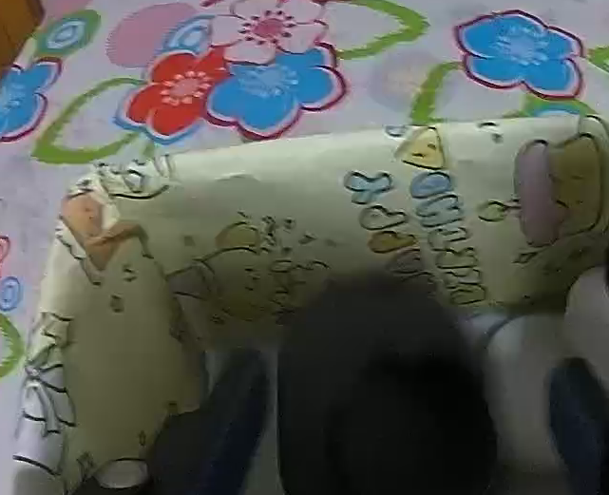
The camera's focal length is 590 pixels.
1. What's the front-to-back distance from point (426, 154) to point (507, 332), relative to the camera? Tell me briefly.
by 4.4 cm
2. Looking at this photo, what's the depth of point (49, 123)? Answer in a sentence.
I'd estimate 30.4 cm.
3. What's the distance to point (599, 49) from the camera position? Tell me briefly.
Estimated at 29.4 cm.
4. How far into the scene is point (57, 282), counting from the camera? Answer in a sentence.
It's about 12.4 cm away.
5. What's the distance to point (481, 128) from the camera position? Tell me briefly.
13.6 cm, roughly.
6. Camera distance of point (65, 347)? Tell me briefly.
12.0 cm or so.
